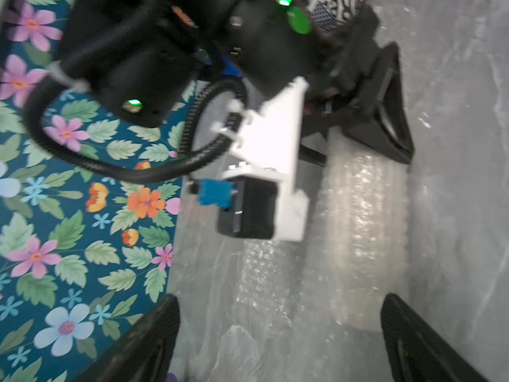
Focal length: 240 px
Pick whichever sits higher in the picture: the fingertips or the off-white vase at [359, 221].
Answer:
the off-white vase at [359, 221]
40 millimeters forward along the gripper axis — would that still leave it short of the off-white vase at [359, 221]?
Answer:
yes
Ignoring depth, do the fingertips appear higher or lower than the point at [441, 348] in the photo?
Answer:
higher
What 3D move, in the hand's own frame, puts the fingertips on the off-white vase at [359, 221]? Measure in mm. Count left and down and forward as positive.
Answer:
-59, 29, 87
